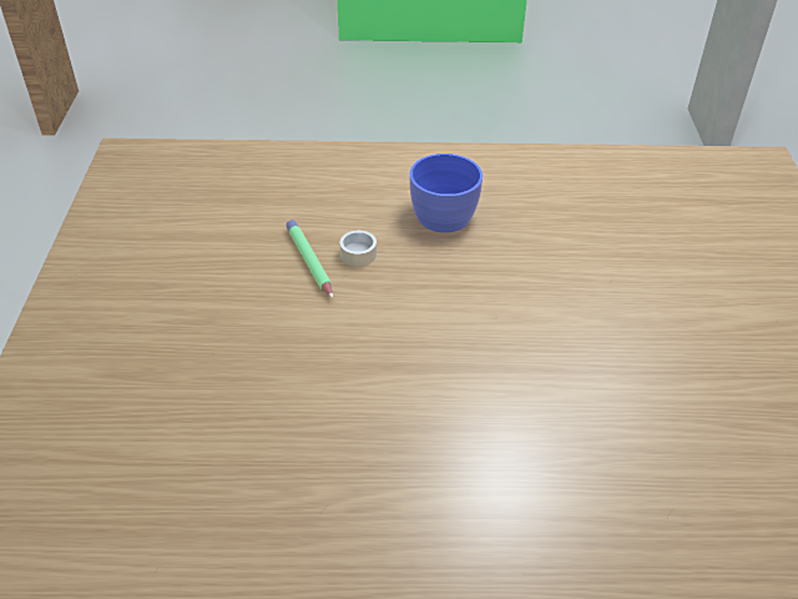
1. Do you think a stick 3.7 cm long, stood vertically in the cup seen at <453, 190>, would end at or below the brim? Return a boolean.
True
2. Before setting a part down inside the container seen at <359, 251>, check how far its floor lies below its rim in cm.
1.5
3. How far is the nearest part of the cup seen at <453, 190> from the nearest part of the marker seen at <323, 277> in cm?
13.3
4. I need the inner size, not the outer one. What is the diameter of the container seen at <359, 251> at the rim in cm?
3.5
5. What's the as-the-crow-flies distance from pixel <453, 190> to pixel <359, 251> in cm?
15.5
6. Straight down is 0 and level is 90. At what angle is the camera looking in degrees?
46
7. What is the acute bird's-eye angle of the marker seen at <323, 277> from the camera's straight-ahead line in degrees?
25
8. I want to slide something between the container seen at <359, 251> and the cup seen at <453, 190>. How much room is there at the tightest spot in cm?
6.5
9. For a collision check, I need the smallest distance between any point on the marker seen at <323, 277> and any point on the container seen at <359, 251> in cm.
2.8
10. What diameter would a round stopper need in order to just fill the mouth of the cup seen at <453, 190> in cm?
7.9
